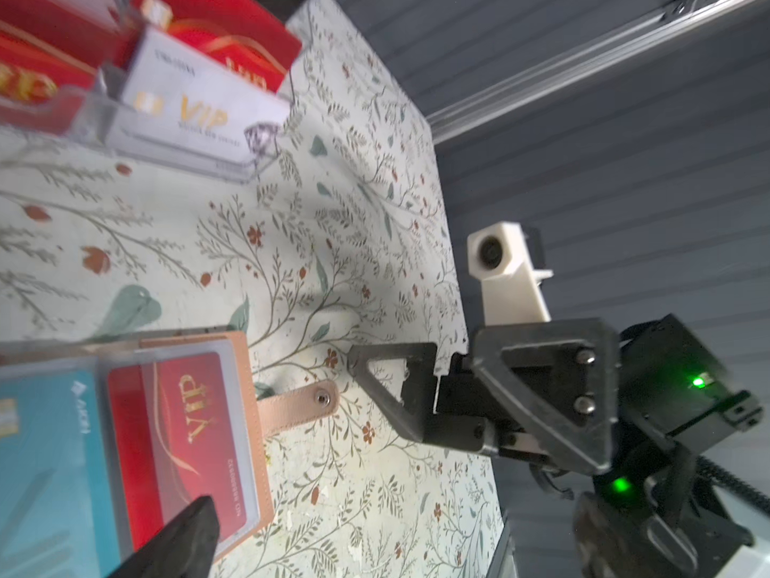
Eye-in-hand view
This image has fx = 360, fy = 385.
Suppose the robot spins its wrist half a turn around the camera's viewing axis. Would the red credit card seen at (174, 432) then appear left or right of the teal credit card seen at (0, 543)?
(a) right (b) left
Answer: b
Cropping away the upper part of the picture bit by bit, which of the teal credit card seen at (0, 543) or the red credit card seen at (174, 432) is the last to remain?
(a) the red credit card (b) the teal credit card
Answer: b
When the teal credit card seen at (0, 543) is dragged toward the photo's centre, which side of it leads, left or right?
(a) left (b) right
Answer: b
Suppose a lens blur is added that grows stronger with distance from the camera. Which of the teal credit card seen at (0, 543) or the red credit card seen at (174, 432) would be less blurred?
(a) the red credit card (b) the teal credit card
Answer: b
